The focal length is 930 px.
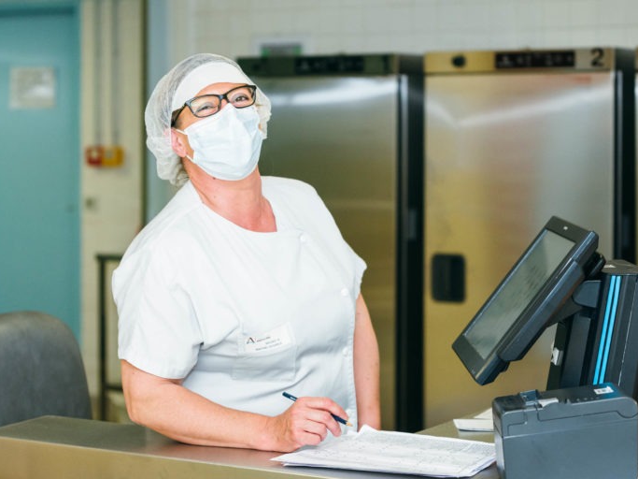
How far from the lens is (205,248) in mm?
1855

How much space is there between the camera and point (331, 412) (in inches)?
63.1

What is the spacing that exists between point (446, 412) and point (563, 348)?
221 cm

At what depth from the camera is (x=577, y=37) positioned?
3929mm

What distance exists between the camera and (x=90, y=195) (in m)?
4.68

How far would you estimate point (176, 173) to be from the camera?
82.7 inches

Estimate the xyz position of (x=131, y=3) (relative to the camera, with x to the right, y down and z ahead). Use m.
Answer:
(-0.92, -1.15, 4.56)

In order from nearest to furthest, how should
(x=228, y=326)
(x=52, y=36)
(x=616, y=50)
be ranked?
(x=228, y=326) → (x=616, y=50) → (x=52, y=36)

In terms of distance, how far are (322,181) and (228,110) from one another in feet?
6.07

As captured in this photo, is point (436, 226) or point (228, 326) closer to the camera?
point (228, 326)

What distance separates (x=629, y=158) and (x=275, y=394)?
2.14 m

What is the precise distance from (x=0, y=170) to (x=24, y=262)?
1.63 feet

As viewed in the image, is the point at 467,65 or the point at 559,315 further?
the point at 467,65

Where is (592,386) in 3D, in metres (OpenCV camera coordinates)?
(0.42, 0.22, 1.42)

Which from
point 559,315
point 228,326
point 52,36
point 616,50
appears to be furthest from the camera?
point 52,36

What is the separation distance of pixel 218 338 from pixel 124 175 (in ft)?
9.76

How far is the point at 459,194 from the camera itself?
367 centimetres

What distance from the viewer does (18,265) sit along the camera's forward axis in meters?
4.92

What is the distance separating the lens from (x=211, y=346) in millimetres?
1826

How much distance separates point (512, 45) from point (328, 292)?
92.3 inches

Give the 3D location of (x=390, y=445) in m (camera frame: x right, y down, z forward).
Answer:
(0.12, 0.35, 1.56)

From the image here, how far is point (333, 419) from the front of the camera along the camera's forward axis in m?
1.61

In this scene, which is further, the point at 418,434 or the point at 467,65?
the point at 467,65
